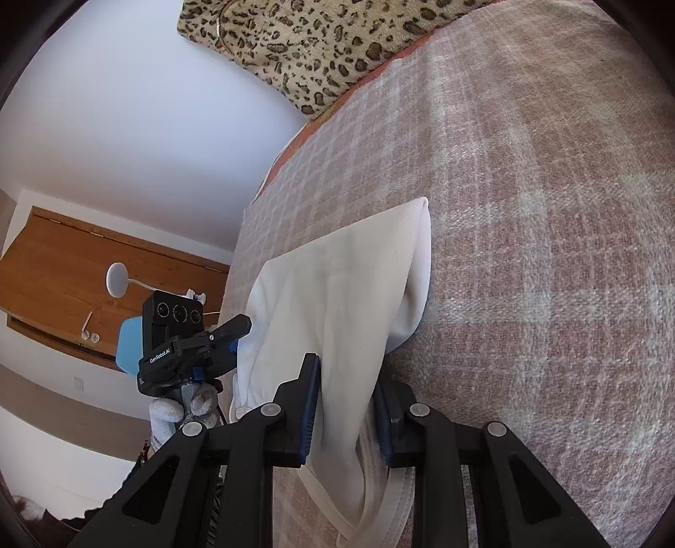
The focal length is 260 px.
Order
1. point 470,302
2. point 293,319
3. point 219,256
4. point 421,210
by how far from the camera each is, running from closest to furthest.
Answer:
point 470,302 < point 421,210 < point 293,319 < point 219,256

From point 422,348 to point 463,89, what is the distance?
0.155 meters

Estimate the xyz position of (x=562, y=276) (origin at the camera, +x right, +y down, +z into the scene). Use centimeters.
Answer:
(7.2, -0.5, 6.1)

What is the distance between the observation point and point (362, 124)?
206 mm

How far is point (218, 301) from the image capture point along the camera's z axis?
5.358 ft

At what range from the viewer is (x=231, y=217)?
1.151 meters

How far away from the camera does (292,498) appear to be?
5.85 inches

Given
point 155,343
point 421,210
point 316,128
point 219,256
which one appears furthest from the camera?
point 219,256

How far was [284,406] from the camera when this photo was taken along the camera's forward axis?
3.38 inches

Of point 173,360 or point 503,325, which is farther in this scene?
point 173,360

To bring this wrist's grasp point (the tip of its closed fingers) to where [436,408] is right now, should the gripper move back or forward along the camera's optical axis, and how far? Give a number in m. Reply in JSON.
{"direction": "back", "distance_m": 0.040}

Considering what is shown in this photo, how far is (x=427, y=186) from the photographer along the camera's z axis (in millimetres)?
122

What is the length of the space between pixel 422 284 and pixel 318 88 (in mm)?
356

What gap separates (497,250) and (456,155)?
0.191ft

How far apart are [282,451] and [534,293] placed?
94mm

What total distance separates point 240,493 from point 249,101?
65.0 cm

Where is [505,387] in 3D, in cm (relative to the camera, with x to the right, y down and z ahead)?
(5.5, 3.1, 6.9)

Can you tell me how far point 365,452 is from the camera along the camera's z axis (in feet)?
0.318

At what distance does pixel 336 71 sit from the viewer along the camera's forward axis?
254mm

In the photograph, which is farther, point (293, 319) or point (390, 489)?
point (293, 319)

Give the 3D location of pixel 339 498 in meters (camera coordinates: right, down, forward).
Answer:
(0.000, 0.104, 0.102)

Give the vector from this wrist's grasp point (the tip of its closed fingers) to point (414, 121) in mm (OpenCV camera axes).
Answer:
(49, -153, 14)

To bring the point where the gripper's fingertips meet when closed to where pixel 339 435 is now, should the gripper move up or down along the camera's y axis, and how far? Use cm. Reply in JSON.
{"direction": "down", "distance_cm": 2.6}

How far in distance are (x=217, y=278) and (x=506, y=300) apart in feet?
6.055

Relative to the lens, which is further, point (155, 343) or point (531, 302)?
point (155, 343)

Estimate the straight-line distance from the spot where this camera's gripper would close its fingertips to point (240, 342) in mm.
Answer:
148

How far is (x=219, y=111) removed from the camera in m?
0.470
